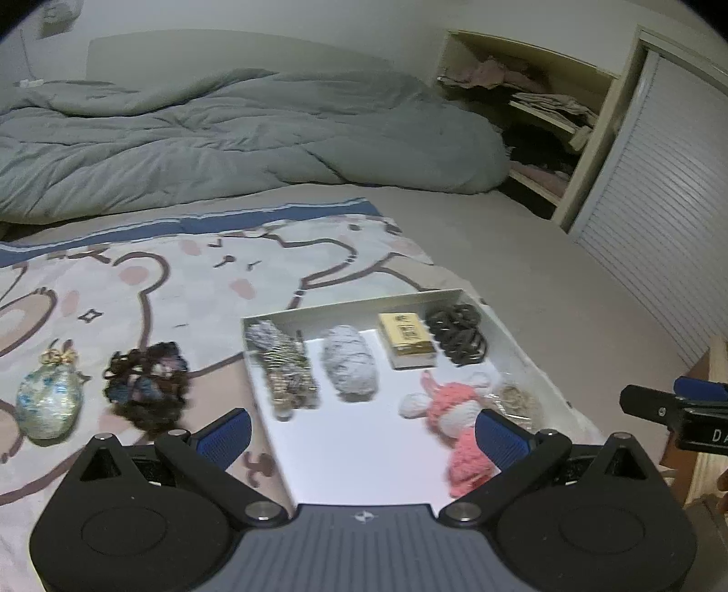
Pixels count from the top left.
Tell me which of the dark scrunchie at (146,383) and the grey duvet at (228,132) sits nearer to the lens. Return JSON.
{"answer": "dark scrunchie"}
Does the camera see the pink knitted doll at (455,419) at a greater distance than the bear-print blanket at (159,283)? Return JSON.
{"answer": false}
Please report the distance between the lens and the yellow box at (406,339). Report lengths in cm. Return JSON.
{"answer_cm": 40.7}
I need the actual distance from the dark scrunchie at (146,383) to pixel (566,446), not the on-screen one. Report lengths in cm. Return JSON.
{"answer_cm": 30.4}
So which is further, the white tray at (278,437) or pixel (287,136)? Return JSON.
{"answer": "pixel (287,136)"}
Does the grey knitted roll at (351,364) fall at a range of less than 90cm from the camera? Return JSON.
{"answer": true}
